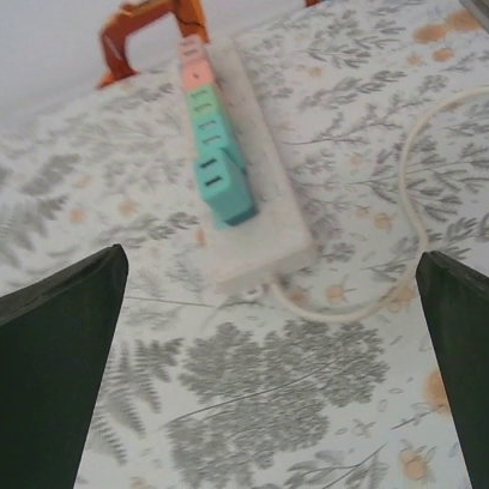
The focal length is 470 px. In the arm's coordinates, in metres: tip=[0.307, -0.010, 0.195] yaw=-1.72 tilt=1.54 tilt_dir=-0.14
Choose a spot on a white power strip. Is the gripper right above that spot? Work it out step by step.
White power strip: pixel (275, 243)
Where the gripper would land: (368, 411)
Gap right in the picture ≈ -0.049 m
Gap up in the picture ≈ 0.113 m
Picture right, in the arm's axes = (cos(yaw), sin(yaw)) = (cos(-1.72), sin(-1.72)) = (-0.149, -0.989)
Picture up, in the arm's axes = (-sin(yaw), cos(yaw)) = (0.989, -0.149)
Move = gap right * picture right + gap up * picture up = -0.049 * (-0.149, -0.989) + 0.113 * (0.989, -0.149) = (0.119, 0.032) m
Target = tip + move = (0.307, -0.010) + (0.119, 0.032) = (0.426, 0.022) m
Length of the move = sqrt(0.119^2 + 0.032^2) = 0.123 m
Lined up (within 0.02 m)? 0.123 >= 0.02, so no
